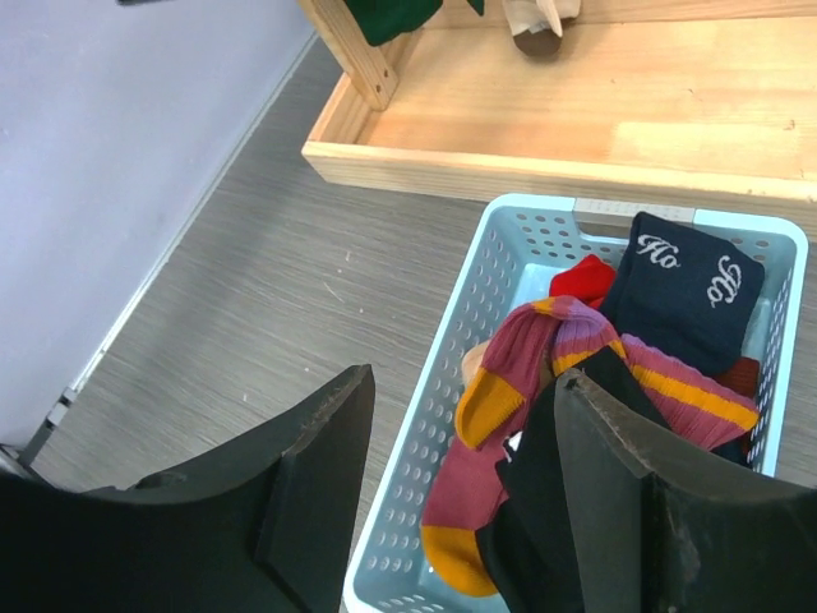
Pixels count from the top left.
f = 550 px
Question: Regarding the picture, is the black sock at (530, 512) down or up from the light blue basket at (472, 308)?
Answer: down

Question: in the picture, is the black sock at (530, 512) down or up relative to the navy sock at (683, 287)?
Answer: down

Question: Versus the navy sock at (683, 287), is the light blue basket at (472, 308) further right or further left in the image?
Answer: left

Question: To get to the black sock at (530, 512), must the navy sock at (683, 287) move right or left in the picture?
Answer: left

